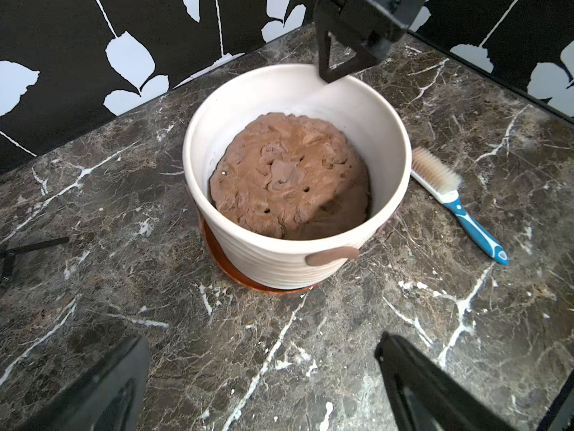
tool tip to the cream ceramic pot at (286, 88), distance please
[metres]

0.260

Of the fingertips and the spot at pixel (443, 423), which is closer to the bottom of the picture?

the spot at pixel (443, 423)

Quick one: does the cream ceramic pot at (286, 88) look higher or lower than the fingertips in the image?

higher

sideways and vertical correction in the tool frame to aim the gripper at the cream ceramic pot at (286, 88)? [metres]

right 0.028, then up 0.078

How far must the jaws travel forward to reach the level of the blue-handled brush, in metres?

0.286

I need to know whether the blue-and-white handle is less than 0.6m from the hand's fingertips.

yes

